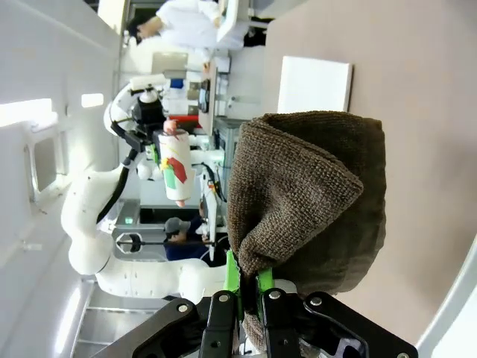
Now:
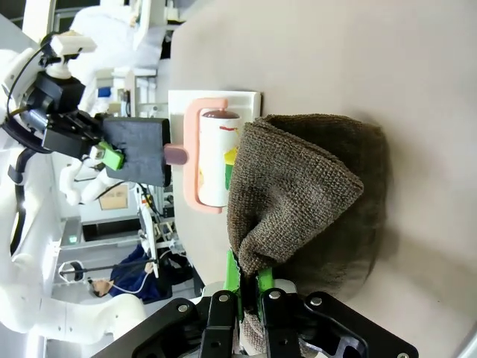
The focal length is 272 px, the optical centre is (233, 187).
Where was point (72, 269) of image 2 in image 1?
[130, 241]
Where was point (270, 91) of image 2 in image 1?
[360, 68]
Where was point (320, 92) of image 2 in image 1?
[397, 66]
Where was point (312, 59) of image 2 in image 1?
[392, 44]
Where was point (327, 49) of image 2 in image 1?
[402, 38]
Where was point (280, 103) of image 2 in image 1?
[368, 76]
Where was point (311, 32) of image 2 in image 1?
[391, 26]
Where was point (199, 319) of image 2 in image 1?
on the gripper
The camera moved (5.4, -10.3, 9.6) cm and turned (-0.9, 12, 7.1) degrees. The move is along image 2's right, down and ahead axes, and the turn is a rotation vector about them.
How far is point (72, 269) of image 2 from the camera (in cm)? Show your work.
Same point in image 1: (130, 241)
Lens distortion: too large to triangulate
Depth ≈ 230.0 cm
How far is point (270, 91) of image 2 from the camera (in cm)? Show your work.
Same point in image 1: (360, 68)
Lens distortion: too large to triangulate
Depth ≈ 32.2 cm
